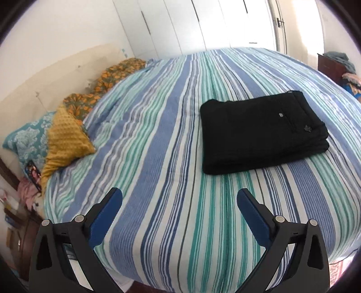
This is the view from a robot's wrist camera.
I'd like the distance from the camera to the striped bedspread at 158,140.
376 mm
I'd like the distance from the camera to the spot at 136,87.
768 mm
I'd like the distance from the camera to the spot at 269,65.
589 mm
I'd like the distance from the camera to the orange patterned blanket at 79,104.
594 mm
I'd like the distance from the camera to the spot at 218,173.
240 mm
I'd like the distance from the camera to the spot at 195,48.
1750 mm
